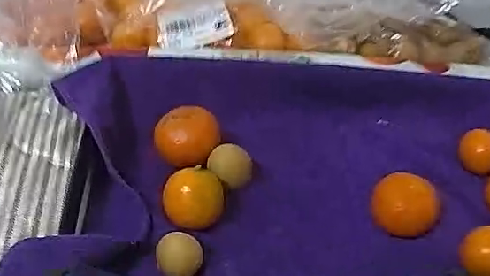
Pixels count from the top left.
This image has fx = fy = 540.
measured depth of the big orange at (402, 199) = 300 mm
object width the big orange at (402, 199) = 41 mm
